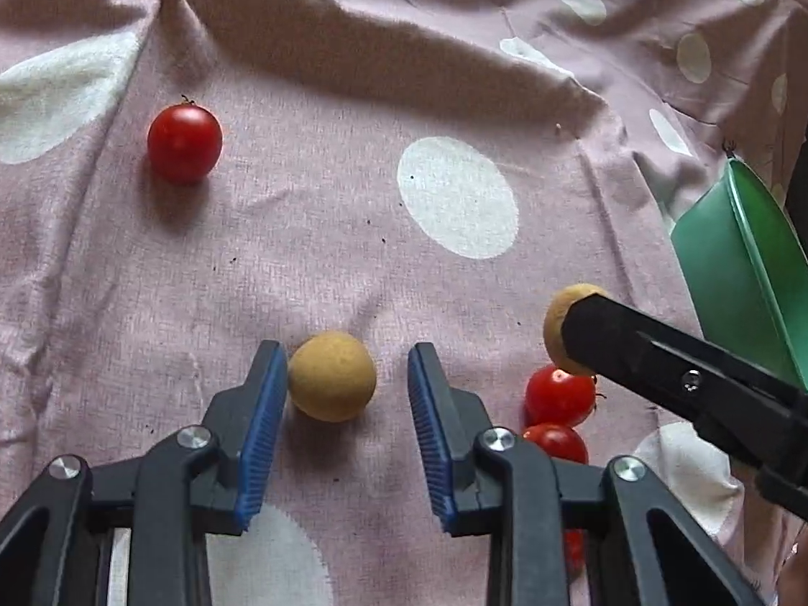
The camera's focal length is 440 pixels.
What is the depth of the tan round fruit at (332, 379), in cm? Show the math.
Actual size ≈ 2.7 cm
Edge pixels: (332, 331), (332, 423)
Size in the image = 423 - 331 = 92 px
Depth = focal length · actual size / size in the image = 440 · 2.7 / 92 = 12.9 cm
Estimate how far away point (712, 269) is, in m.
0.18
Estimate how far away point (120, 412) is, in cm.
11.0
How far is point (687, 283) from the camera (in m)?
0.20
